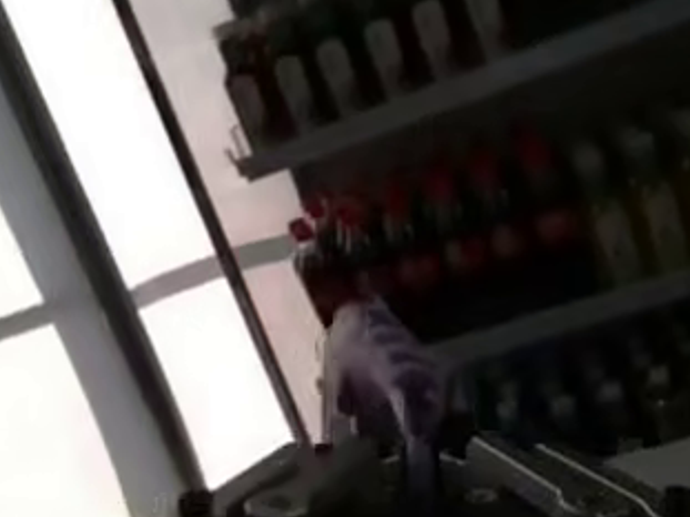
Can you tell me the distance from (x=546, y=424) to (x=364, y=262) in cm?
37.8

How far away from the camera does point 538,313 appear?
3.467 feet

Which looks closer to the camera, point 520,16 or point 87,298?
point 520,16

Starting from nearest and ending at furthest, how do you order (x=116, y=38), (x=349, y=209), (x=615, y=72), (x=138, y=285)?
1. (x=349, y=209)
2. (x=615, y=72)
3. (x=116, y=38)
4. (x=138, y=285)

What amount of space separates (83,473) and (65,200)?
0.800 meters

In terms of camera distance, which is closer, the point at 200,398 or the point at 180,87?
the point at 180,87

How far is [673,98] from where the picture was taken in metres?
1.177

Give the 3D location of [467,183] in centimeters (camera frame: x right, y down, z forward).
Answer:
(18.2, -11.2, 108.4)

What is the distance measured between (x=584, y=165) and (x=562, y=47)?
0.549 ft

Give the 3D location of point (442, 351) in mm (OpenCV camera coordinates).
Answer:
(148, 140, 1104)

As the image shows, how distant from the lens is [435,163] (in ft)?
3.955

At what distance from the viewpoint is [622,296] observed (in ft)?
3.382

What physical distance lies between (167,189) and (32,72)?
1.427 ft

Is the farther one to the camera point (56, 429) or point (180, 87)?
point (56, 429)

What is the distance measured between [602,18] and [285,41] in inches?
17.90

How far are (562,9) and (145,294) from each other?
1.323 meters

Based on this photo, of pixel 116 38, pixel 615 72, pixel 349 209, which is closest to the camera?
pixel 349 209

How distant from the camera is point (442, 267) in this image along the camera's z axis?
1.092 metres

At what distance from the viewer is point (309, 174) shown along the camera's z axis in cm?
145.7

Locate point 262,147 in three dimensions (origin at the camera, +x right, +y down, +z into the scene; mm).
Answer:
(-125, -170, 1128)

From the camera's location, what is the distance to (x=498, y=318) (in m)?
1.096

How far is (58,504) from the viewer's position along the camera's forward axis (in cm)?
217.0

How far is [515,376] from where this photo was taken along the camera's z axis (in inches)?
48.39
